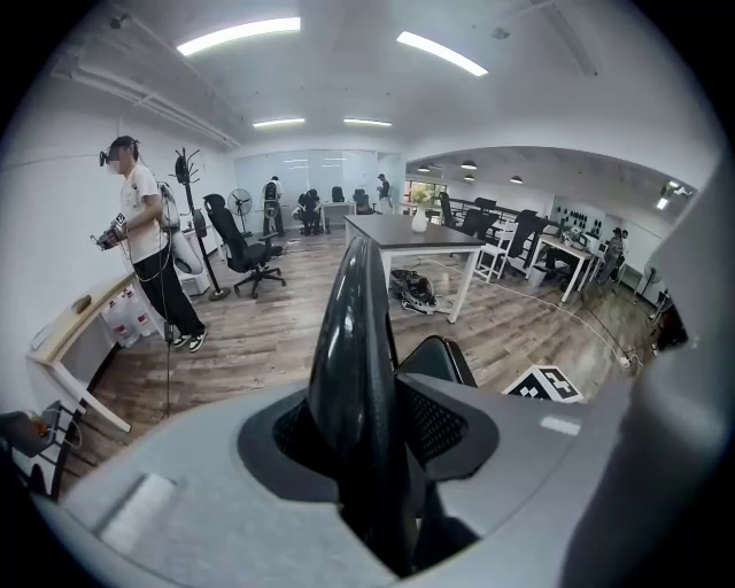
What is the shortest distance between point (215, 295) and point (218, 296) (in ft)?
0.283

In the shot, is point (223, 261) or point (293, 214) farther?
point (293, 214)

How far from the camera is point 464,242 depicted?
1.036 meters

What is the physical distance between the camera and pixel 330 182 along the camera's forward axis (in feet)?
15.989

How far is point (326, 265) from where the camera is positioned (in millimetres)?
2604

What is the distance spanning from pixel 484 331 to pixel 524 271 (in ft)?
6.743

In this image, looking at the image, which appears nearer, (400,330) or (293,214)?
(400,330)

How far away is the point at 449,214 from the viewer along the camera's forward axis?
3162mm

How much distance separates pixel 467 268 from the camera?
121.7 cm

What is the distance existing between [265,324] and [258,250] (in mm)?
885

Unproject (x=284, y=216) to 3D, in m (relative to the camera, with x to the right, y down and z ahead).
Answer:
(-2.533, -2.294, 4.921)

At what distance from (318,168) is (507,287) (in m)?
5.644

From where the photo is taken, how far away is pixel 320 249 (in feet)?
10.795

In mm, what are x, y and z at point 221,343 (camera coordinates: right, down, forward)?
(-1249, 477, 1212)

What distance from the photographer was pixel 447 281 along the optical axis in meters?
2.156

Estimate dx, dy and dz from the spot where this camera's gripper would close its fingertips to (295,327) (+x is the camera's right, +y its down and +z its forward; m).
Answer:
(-0.615, 0.287, 1.331)

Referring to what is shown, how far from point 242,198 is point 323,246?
325.7 centimetres

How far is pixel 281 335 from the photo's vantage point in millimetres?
1351

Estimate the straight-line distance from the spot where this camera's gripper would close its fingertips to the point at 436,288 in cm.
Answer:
208.5

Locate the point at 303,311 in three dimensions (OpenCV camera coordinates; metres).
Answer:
(-0.602, 0.222, 1.641)

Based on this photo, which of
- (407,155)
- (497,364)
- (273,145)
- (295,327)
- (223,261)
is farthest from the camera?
(407,155)

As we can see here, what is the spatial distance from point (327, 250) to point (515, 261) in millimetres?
3563

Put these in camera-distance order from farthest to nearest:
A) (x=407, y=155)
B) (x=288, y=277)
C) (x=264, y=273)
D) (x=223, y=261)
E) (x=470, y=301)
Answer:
(x=407, y=155) → (x=223, y=261) → (x=288, y=277) → (x=264, y=273) → (x=470, y=301)

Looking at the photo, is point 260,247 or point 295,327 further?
point 260,247

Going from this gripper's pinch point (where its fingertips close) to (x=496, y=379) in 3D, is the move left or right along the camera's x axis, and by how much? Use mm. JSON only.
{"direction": "right", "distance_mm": 909}

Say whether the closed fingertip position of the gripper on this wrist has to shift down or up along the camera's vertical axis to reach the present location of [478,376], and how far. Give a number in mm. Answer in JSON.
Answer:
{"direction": "down", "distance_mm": 550}

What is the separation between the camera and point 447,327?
1429 mm
